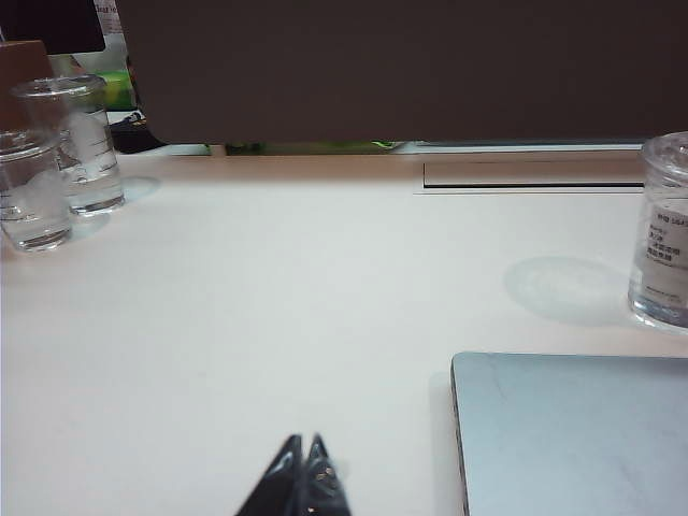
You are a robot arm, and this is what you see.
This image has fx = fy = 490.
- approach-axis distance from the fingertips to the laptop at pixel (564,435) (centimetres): 11
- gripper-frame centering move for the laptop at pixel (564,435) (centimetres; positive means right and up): [12, -12]
